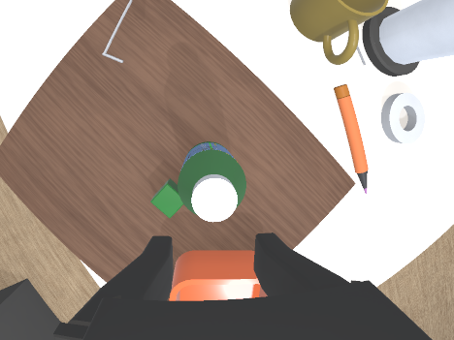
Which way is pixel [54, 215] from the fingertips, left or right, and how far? left 183 mm
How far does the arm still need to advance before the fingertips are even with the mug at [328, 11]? 113 mm
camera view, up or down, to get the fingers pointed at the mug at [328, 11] up
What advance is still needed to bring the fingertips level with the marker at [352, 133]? 176 mm
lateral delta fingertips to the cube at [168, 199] left 34 mm
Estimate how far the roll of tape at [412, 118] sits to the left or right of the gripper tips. right 276 mm
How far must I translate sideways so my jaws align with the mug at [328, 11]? right 115 mm
